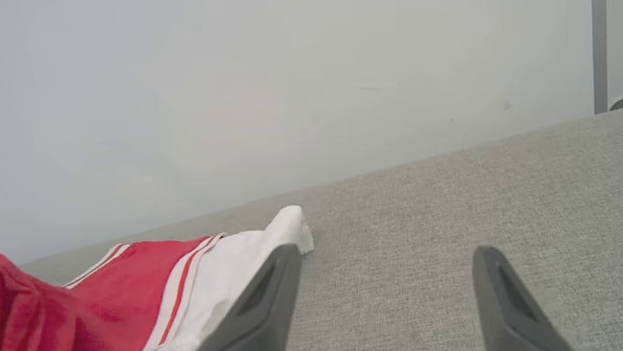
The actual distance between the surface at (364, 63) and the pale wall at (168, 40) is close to 0.219 meters.
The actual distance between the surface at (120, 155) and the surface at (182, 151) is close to 0.081 meters.
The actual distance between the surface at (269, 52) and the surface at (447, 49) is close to 0.199 meters.
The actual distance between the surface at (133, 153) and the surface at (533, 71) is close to 0.501 meters.
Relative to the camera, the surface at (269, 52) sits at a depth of 0.523 meters.
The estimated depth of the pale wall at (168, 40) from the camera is 0.535 meters.
